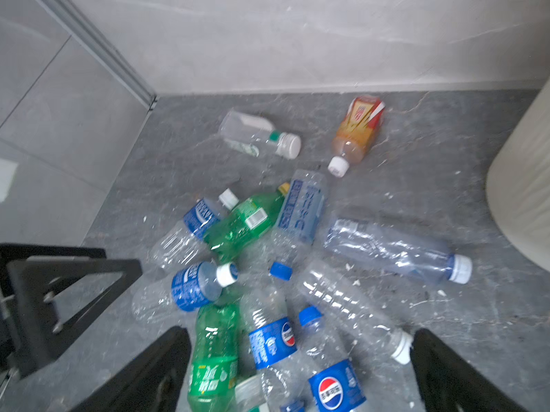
(1) If a laser pointer held at the orange-labelled bottle at x=359, y=127 put its dot on the green bottle at x=251, y=219, in which direction across the image was it shining, right or left?
Options: left | right
Solution: left
(2) If I flick the orange-labelled bottle at x=359, y=127 sideways toward whichever left-or-right border of the image is farthest, does it go left or right?
Options: right | left
Solution: left
